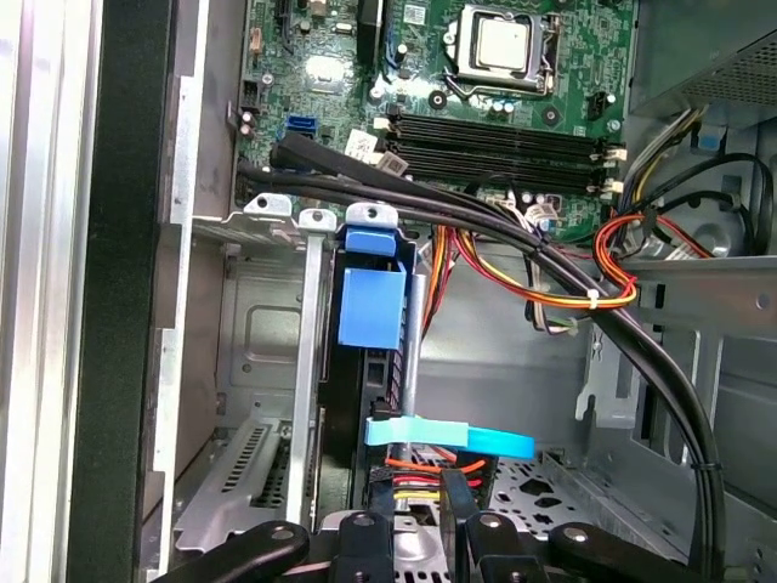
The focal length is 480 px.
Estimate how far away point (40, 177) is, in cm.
29.3
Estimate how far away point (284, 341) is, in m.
0.310
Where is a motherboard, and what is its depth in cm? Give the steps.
Pixel: (500, 94)
Edges: (240, 88), (622, 122)
Size in the image = √((622 - 240)² + (122 - 88)²) = 384 px
Actual size ≈ 24.4 cm
Distance = focal length × actual size / size in the image = 480 × 24.4 / 384 = 30.5 cm
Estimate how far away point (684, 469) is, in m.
0.237
